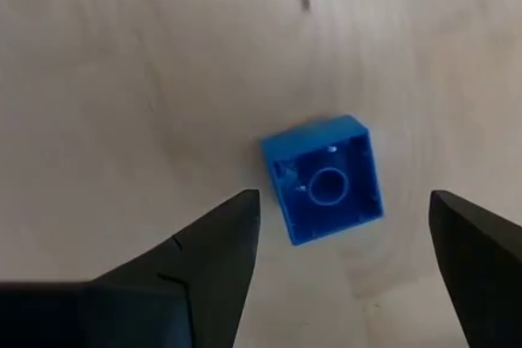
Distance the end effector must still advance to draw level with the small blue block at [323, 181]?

2.2 cm.

